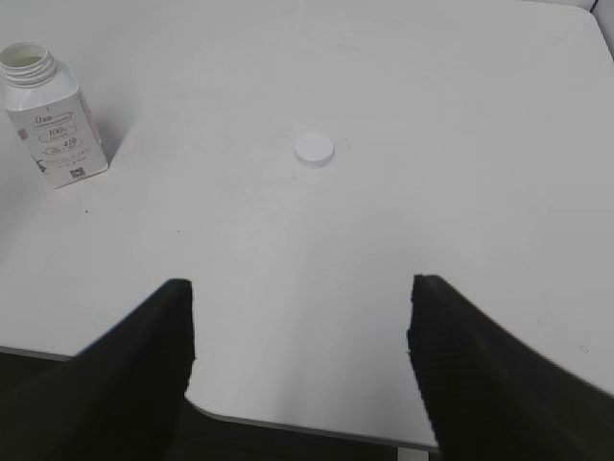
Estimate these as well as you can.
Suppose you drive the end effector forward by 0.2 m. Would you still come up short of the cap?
yes
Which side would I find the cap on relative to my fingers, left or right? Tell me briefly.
Right, I think.
